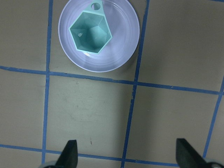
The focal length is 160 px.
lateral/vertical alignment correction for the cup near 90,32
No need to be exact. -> 72mm to the left and 160mm up.
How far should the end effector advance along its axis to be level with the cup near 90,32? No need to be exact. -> That'd be 278mm.
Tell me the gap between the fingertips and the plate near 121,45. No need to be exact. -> Estimated at 308mm.
